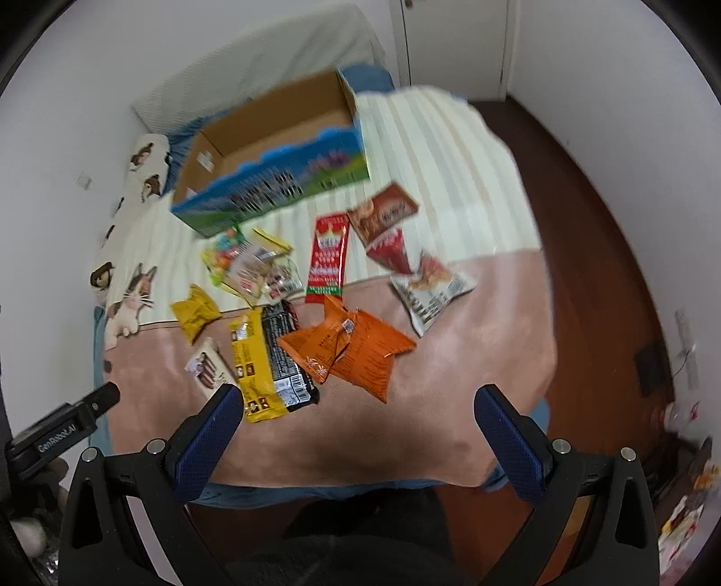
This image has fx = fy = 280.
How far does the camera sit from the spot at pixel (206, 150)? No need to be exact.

0.49 metres

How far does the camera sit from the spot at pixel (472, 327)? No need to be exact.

0.32 metres

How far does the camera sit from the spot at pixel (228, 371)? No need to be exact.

0.38 metres

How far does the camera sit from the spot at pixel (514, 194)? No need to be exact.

0.35 metres

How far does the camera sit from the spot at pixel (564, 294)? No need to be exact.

1.08 metres

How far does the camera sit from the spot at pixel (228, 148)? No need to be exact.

0.53 metres

